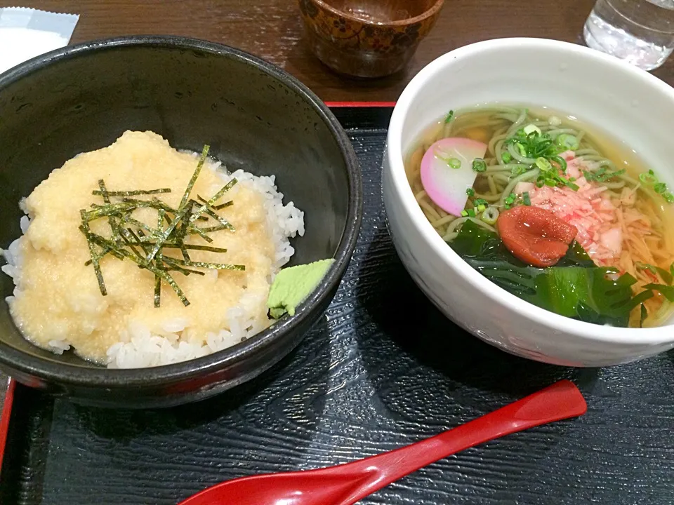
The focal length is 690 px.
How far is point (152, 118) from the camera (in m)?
0.378
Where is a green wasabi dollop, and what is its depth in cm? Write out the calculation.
Location: (295, 286)
Endpoints: (269, 309), (332, 258)
Size in the image = √((332 - 269)² + (309 - 258)²) = 81 px
True size ≈ 3.6 cm
Depth = focal length · true size / size in the image = 690 · 3.6 / 81 = 30.7 cm
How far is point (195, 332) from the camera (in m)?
0.308
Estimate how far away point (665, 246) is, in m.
0.363
